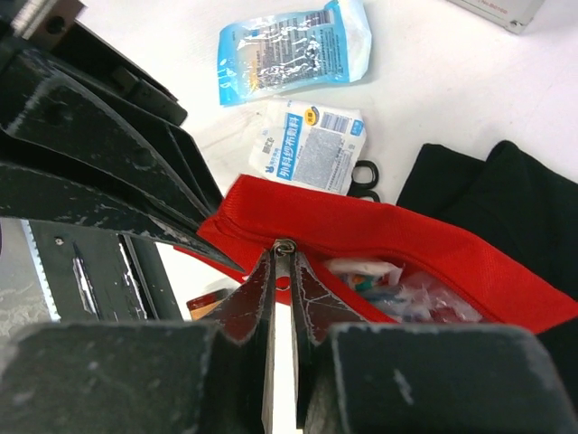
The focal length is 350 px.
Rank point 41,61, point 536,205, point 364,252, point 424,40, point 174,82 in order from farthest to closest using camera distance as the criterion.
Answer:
point 174,82 → point 424,40 → point 536,205 → point 364,252 → point 41,61

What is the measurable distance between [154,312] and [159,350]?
0.427 metres

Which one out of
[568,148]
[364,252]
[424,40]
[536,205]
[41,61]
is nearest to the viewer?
[41,61]

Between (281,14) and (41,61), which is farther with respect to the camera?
(281,14)

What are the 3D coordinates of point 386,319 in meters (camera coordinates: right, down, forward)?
(0.042, 0.043, 0.149)

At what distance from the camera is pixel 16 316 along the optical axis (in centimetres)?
45.1

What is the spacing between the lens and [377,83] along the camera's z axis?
37.4 cm

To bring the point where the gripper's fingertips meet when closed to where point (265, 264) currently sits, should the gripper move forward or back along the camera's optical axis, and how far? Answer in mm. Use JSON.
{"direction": "back", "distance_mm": 26}

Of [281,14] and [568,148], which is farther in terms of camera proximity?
[281,14]

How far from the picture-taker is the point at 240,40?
399 millimetres

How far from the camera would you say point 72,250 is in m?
0.438

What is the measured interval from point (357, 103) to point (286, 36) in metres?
0.106

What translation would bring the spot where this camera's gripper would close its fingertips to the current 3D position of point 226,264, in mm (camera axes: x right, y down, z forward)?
(-28, 5, 18)

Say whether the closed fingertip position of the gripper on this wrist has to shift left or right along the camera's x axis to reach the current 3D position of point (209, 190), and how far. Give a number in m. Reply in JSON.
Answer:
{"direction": "left", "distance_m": 0.039}

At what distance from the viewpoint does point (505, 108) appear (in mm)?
347

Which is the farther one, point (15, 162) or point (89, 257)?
point (89, 257)

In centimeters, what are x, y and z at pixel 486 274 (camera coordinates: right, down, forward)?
(9.0, 2.5, 15.9)

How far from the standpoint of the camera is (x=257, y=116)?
0.401 meters

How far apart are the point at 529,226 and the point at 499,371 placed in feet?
1.117

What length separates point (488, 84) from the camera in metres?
0.351

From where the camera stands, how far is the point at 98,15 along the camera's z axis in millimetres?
455

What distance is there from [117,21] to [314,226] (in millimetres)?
460

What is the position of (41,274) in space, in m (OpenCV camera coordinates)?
(-0.317, 0.072, 0.446)

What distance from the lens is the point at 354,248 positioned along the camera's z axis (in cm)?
14.7

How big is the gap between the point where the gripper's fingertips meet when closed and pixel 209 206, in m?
0.046

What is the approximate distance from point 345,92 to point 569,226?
9.65 inches

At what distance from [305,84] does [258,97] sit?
55mm
